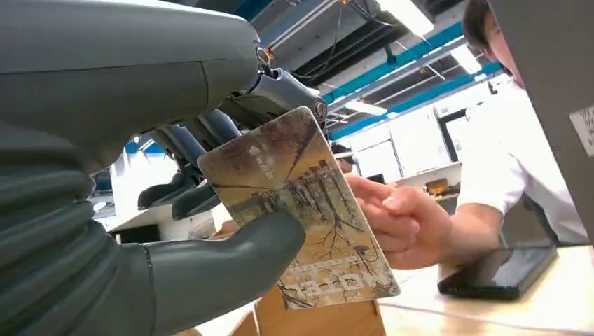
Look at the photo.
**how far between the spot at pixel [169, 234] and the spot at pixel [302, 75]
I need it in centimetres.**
279 centimeters.

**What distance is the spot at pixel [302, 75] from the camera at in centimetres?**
338 centimeters.

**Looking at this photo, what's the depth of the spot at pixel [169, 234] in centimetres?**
92 centimeters.

